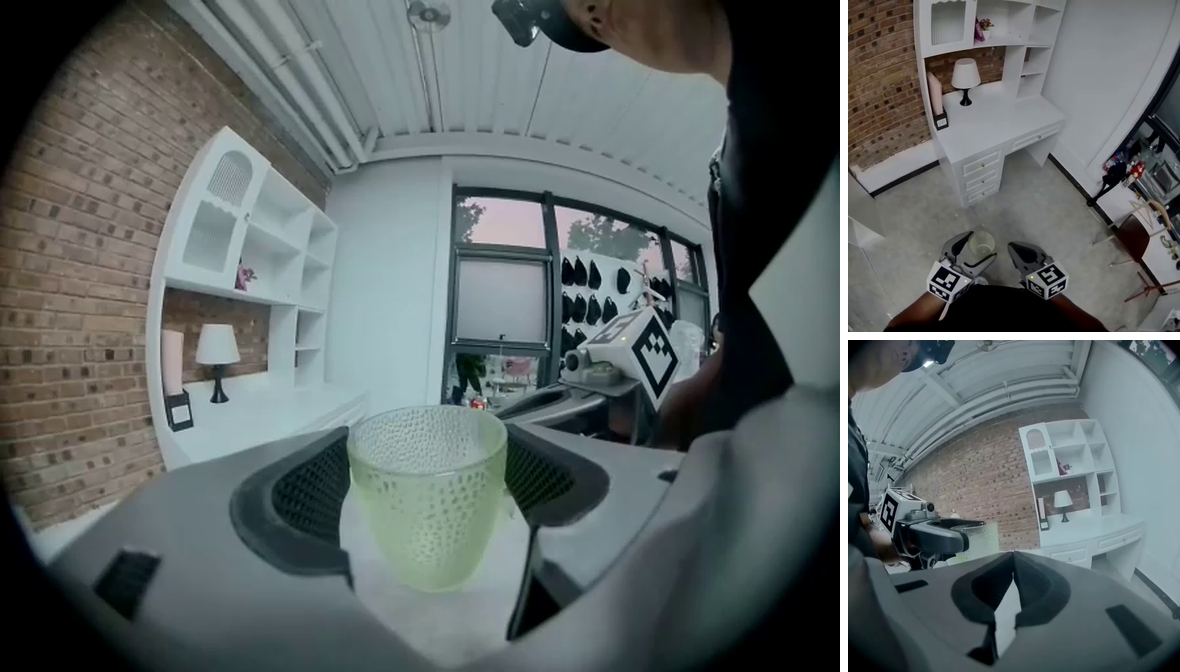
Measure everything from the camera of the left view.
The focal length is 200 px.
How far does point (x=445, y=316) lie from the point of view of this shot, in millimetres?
1348 mm

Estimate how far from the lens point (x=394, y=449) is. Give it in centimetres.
10.1 cm

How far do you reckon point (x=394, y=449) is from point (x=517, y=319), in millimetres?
1704 mm

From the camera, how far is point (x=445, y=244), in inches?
53.5 in

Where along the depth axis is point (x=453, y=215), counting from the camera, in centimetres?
156.1 cm

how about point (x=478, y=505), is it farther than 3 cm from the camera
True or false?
true

